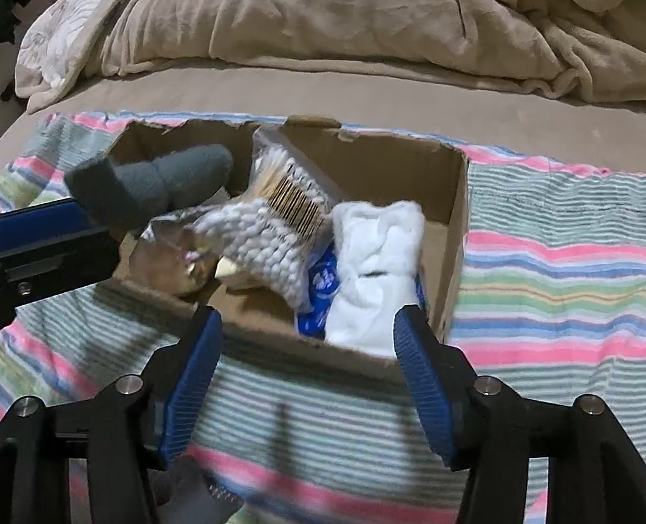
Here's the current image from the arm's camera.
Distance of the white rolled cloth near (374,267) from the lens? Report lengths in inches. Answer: 7.0 inches
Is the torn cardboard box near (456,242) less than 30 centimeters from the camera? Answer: yes
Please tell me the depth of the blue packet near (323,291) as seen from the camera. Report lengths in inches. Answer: 8.0 inches
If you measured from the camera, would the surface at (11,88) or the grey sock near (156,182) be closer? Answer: the grey sock near (156,182)
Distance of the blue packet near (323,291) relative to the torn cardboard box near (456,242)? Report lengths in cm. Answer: 7.5 centimeters
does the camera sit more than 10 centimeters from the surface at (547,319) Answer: yes
